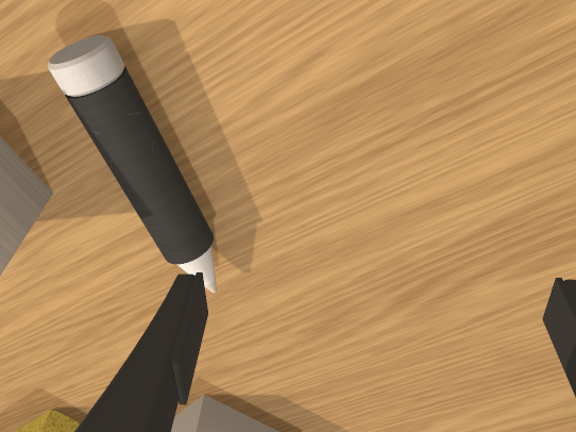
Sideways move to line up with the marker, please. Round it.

That's 6 cm to the left.

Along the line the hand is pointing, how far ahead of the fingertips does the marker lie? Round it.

The marker: 6 cm.

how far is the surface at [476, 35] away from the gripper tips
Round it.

Distance is 8 cm.

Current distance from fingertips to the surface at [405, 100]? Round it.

Looks like 8 cm.

